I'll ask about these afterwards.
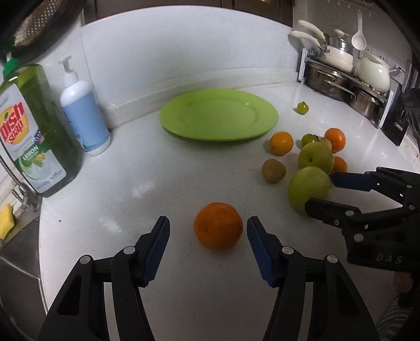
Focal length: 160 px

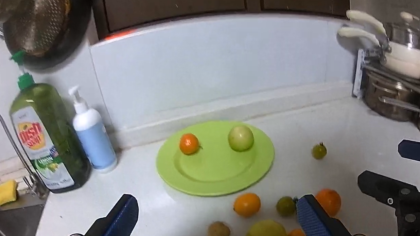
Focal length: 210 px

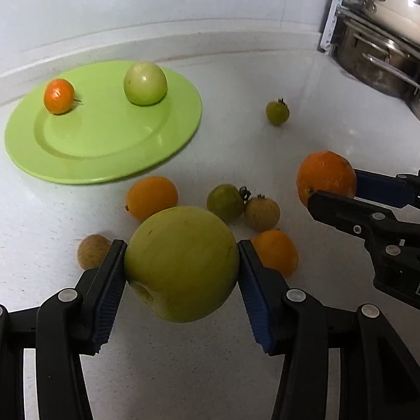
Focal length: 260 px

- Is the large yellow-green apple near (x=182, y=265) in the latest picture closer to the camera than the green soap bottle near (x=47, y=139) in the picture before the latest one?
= Yes.
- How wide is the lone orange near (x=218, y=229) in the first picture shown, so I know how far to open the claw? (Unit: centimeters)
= 3.9
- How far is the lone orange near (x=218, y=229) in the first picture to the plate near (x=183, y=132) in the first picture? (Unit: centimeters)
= 15.5
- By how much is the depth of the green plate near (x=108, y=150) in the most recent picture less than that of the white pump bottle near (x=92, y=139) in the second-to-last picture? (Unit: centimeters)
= 10.2
